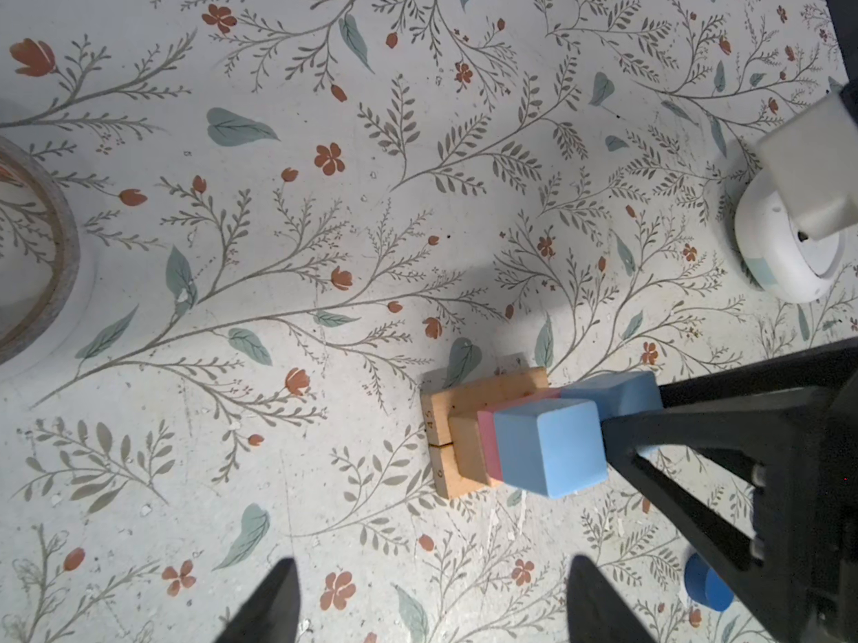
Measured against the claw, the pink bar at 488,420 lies right.
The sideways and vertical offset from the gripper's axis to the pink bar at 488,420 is 2.7 cm right and 4.0 cm down.
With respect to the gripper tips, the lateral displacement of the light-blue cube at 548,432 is 4.5 cm right.
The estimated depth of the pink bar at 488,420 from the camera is 20.2 cm.
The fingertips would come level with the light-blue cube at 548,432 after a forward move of 7.5 cm.
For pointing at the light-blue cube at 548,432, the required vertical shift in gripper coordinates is down.
